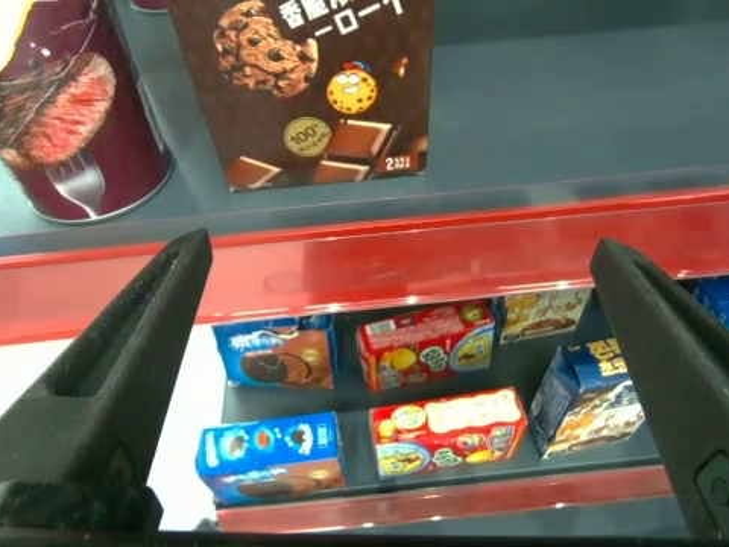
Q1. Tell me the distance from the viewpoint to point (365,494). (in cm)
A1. 49.7

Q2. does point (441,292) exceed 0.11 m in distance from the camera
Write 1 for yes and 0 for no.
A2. 1

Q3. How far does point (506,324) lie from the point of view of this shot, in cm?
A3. 57.3

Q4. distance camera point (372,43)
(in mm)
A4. 170

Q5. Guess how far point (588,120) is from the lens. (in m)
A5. 0.237

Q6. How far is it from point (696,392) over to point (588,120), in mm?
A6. 185

